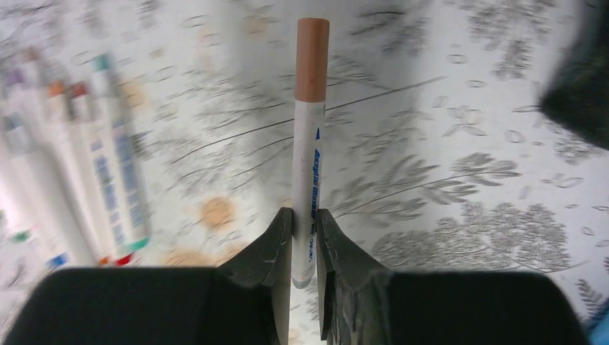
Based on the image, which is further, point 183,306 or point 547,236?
point 547,236

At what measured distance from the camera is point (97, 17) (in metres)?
0.157

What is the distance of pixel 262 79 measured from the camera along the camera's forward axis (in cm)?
15.8

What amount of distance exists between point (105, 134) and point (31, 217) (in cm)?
6.6

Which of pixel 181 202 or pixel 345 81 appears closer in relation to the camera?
pixel 345 81

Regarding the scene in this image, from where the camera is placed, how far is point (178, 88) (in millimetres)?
165

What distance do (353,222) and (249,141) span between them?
74mm

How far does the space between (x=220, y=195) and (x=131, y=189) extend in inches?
2.18

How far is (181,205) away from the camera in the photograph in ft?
0.618

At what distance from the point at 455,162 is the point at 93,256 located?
217mm

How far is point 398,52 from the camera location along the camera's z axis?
0.481ft

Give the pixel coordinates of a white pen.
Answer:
(308, 165)

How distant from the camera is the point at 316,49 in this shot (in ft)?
0.385

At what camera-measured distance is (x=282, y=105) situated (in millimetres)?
161

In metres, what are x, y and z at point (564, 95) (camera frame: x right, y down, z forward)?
(0.115, -0.034, 0.135)

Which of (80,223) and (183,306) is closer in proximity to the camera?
(183,306)

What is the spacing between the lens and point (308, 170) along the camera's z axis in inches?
5.19

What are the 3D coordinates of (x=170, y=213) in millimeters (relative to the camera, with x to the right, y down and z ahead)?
(-83, 25, 191)
